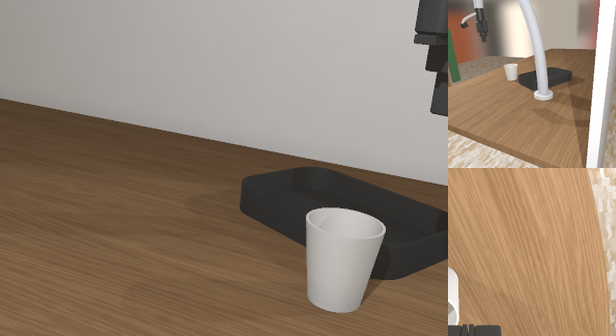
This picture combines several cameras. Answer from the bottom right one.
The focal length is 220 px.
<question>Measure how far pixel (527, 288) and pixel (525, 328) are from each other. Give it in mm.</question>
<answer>They're about 98 mm apart.</answer>
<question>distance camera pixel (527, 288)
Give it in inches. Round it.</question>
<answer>I'd estimate 16 in.</answer>
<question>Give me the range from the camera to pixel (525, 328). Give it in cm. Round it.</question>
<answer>Approximately 44 cm.</answer>
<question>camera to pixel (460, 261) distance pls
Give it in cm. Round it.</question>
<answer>Roughly 35 cm.</answer>
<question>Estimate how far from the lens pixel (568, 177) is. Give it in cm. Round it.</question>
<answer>That's 32 cm.</answer>
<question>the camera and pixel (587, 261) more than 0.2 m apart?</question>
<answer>yep</answer>
